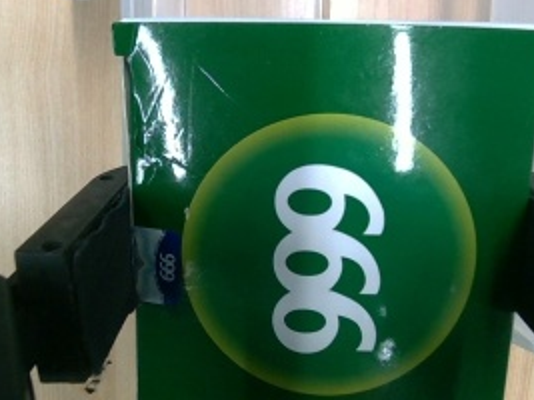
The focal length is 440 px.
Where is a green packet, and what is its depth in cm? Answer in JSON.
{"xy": [333, 137], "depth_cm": 7.6}
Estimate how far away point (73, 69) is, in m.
0.229
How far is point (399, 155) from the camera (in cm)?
7.6
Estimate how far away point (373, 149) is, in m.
0.076
